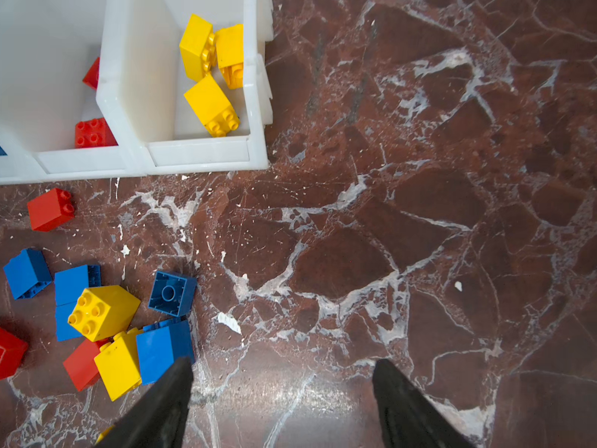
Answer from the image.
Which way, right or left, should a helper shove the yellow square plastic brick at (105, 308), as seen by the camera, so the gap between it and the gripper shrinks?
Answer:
right
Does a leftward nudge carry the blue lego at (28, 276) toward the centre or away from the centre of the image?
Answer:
away from the centre
